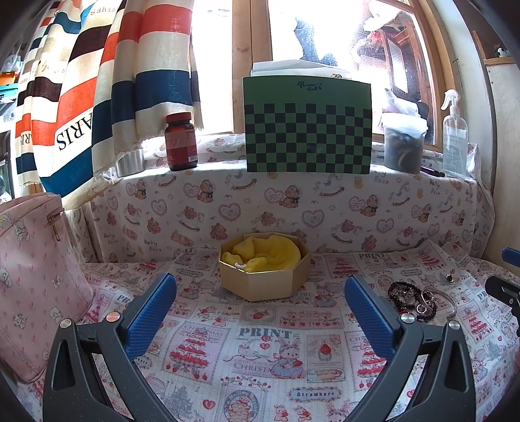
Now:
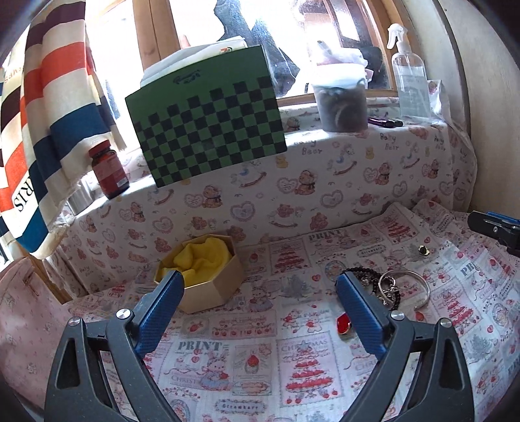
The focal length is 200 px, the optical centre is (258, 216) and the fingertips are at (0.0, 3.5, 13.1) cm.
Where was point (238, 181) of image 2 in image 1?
[319, 189]
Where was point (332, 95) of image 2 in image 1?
[402, 140]
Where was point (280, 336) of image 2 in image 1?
[347, 329]
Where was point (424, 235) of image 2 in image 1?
[450, 267]
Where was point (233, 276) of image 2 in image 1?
[303, 272]
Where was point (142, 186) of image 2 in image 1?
[221, 168]
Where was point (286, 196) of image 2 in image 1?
[352, 213]
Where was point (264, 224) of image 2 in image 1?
[325, 235]
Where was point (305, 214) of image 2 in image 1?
[362, 233]
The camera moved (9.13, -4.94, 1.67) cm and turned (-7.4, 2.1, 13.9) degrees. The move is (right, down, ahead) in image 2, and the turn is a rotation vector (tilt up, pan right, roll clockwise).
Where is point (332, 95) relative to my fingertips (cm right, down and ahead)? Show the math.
Match in image 1: (402, 140)
Lens distortion: too large to triangulate
Estimated depth ~ 23.2 cm
Right of the camera ~ 10.5 cm
Down from the camera ~ -17.2 cm
From the fingertips = (right, down, depth) - fingertips = (10.5, -17.2, 23.2) - (0.0, 3.5, 13.1) = (10.5, -20.7, 10.1) cm
Between the fingers? no
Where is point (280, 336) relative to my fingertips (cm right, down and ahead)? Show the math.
Match in image 1: (347, 329)
Lens distortion: too large to triangulate
Estimated depth ~ 17.6 cm
Right of the camera ~ 2.2 cm
Down from the camera ~ 12.2 cm
From the fingertips = (right, down, depth) - fingertips = (2.2, 12.2, 17.6) - (0.0, 3.5, 13.1) = (2.2, 8.7, 4.5) cm
Between the fingers? no
